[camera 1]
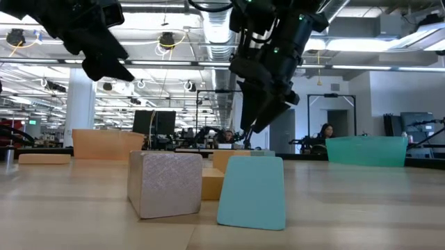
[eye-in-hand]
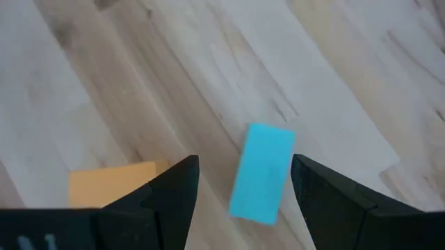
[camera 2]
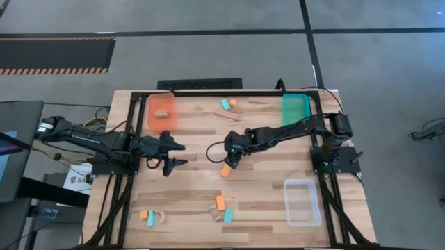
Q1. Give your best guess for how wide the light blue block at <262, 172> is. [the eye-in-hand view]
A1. 3.1 cm

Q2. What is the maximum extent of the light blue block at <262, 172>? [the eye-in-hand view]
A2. 6.0 cm

